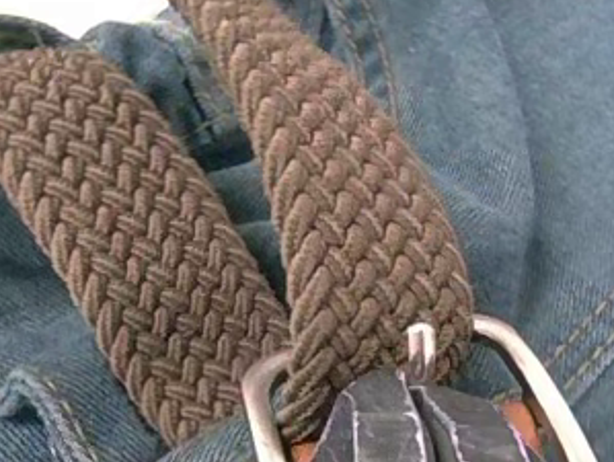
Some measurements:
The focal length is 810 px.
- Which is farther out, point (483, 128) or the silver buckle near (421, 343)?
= point (483, 128)
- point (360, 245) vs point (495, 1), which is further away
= point (495, 1)
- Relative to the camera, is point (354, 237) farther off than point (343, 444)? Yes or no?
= yes
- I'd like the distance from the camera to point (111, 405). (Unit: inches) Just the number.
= 4.6
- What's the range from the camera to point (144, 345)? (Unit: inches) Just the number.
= 4.5
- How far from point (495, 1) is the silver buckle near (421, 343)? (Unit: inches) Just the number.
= 5.2
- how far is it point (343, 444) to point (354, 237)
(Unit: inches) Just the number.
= 1.4
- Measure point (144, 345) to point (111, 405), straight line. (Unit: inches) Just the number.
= 0.4
